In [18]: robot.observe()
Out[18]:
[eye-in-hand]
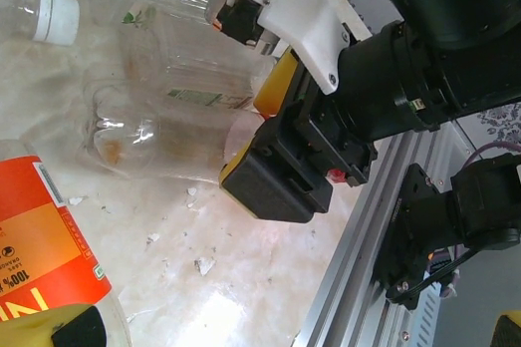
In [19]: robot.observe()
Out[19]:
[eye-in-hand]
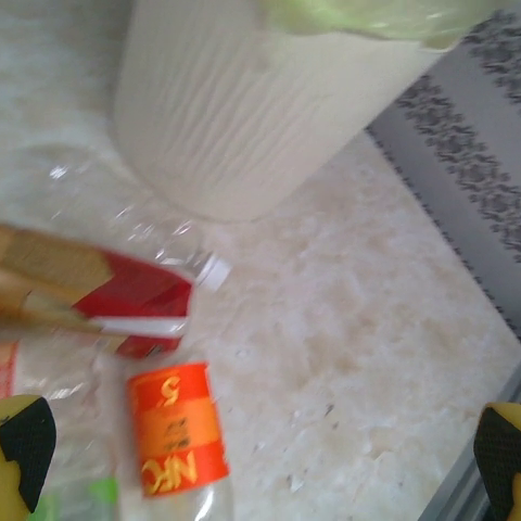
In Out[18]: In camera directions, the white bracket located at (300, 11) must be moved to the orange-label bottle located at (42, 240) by 4.5 in to the left, 4.2 in down and 0.6 in back.
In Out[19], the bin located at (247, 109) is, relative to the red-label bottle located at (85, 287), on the right.
